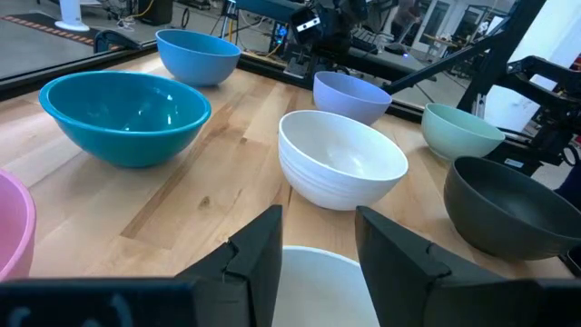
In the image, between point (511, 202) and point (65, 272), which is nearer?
point (65, 272)

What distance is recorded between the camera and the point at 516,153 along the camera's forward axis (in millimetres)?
718

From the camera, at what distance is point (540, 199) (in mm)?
410

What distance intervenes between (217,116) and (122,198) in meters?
0.22

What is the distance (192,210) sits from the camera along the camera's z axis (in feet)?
0.87

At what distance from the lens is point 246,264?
63 millimetres

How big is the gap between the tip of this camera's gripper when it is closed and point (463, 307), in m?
0.06

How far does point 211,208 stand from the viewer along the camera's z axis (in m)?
0.27

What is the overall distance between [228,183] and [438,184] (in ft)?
1.15

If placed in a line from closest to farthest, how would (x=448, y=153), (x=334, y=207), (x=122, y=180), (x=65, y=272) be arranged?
(x=65, y=272) → (x=122, y=180) → (x=334, y=207) → (x=448, y=153)

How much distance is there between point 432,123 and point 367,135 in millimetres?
241

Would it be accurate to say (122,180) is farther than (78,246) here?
Yes

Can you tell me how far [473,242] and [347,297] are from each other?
242mm

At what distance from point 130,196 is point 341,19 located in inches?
21.98

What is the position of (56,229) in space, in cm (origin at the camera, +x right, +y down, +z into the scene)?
(-17.6, 4.7, 21.6)

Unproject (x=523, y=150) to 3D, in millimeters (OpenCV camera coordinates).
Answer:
(562, -40, 710)

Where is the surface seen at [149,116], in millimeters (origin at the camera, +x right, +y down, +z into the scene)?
(-182, -63, 369)

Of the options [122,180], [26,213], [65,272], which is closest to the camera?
[26,213]

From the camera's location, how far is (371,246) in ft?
0.29

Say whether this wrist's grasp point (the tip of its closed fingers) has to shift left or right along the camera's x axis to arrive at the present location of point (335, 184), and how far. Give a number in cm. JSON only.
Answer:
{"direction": "right", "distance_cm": 3.3}

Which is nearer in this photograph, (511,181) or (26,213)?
(26,213)

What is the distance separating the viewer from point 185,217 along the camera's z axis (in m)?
0.26

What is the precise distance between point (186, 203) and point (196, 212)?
1.5 centimetres

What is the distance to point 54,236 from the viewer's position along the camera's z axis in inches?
8.30

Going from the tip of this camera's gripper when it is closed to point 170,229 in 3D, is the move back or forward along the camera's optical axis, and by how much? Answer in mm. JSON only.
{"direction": "forward", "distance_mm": 133}

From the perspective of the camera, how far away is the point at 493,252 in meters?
0.35

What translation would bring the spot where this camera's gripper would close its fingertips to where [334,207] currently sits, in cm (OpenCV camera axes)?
(3.5, 2.6, 21.5)
